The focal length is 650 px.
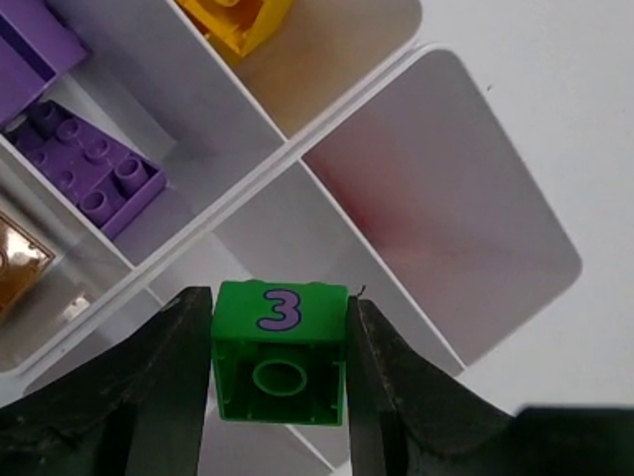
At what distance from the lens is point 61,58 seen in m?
0.190

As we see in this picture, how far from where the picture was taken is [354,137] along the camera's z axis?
0.790 feet

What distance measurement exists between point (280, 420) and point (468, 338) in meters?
0.089

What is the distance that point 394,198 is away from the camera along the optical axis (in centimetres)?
25.6

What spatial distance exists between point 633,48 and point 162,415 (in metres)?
0.444

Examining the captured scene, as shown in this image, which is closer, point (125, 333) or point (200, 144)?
point (200, 144)

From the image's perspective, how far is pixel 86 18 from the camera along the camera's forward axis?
0.642 ft

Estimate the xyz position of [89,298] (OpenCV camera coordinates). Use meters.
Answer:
(-0.079, 0.021, 0.223)

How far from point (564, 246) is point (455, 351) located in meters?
0.049

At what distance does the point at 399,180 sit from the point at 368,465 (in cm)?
16.0

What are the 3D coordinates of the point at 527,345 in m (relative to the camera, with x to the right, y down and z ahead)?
(0.127, 0.064, 0.391)

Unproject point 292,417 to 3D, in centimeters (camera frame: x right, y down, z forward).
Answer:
(-0.6, 4.3, 15.4)

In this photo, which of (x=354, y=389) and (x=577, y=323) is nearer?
(x=354, y=389)

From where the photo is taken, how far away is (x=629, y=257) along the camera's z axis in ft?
1.447

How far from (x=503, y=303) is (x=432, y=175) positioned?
50mm

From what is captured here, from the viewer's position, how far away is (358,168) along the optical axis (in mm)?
259

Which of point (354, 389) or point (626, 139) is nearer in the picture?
point (354, 389)

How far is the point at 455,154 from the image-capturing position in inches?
8.09

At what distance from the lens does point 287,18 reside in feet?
0.677

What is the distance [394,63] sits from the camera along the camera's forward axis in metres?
0.174

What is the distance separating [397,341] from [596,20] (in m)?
0.384

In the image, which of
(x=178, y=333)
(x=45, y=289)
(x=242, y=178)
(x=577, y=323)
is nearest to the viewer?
(x=178, y=333)

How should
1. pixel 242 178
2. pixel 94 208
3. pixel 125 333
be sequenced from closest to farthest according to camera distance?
pixel 242 178, pixel 94 208, pixel 125 333
